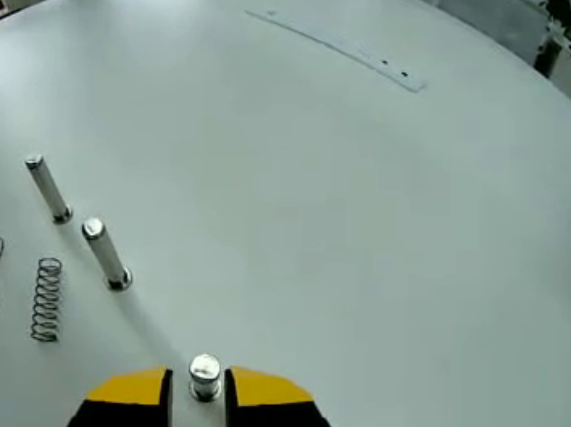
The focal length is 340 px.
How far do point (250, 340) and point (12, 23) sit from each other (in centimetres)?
72.2

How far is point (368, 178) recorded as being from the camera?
11.02 inches

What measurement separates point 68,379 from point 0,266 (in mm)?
99

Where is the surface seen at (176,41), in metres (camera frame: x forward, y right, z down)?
(0.390, -0.132, -0.229)

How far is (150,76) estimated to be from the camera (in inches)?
12.94

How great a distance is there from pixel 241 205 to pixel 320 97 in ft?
0.557

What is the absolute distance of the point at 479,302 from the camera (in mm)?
225

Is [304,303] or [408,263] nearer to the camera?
[304,303]

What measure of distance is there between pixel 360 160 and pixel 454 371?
0.609 feet

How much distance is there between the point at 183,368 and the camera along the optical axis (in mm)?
166

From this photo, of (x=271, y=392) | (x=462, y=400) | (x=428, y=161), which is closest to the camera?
(x=271, y=392)

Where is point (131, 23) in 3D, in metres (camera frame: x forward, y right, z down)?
(0.423, -0.218, -0.296)

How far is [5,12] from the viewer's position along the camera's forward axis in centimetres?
238.9

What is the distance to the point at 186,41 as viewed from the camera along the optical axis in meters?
0.392

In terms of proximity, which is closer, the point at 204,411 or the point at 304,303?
the point at 204,411

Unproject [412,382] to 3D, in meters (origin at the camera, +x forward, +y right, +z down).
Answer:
(0.182, 0.084, 0.101)

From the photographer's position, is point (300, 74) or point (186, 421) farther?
point (300, 74)

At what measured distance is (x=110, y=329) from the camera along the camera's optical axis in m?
0.168

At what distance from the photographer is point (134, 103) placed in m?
0.294

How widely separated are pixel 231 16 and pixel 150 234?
0.407 meters

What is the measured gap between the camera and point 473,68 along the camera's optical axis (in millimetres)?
517

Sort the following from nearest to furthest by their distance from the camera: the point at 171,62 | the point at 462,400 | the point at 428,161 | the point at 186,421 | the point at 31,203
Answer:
the point at 186,421 < the point at 462,400 < the point at 31,203 < the point at 428,161 < the point at 171,62

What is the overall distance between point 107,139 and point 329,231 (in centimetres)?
19.9
